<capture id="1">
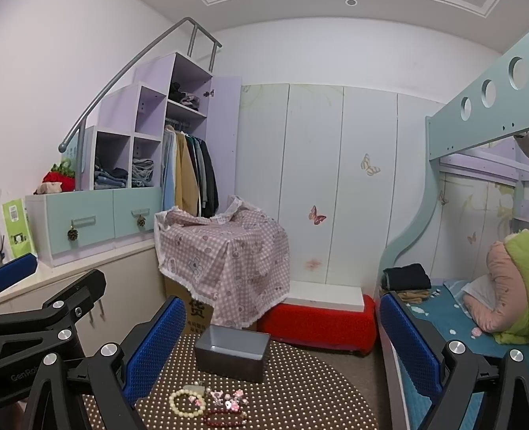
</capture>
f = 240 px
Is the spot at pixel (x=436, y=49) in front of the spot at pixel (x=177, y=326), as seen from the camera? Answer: no
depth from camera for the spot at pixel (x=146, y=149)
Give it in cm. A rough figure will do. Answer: 136
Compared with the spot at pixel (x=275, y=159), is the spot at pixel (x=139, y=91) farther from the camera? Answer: no
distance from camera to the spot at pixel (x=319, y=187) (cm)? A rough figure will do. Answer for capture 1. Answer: 168
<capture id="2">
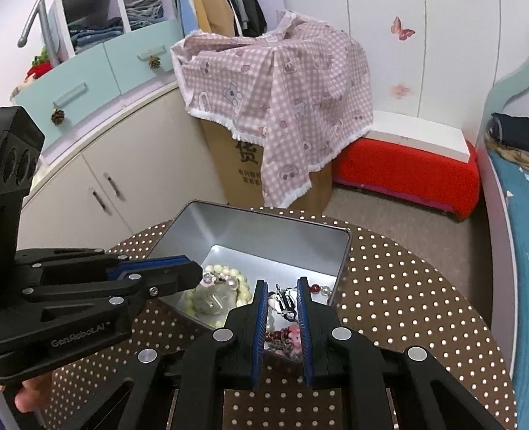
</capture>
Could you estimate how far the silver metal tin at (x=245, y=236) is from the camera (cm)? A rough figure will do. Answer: 22
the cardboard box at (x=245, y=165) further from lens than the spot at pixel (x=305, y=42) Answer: yes
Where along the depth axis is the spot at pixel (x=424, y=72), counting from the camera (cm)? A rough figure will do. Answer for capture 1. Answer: 134
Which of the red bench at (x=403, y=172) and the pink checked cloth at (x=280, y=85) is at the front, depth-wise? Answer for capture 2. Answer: pink checked cloth
